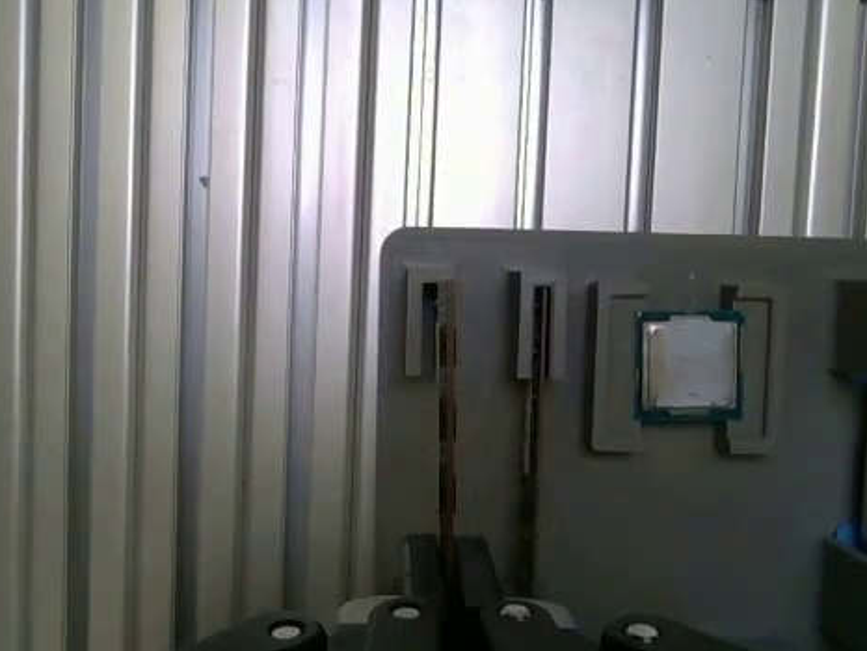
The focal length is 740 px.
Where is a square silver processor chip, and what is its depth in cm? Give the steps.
Location: (691, 378)
Edges: (691, 315), (691, 417)
Size in pixels = 417 − 315 = 102 px
Physical size ≈ 3.4 cm
Distance = focal length × physical size ÷ size in pixels = 740 × 3.4 ÷ 102 = 24.7 cm
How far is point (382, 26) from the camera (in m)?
0.257
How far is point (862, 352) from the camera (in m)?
0.240
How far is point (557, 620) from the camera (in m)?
0.115
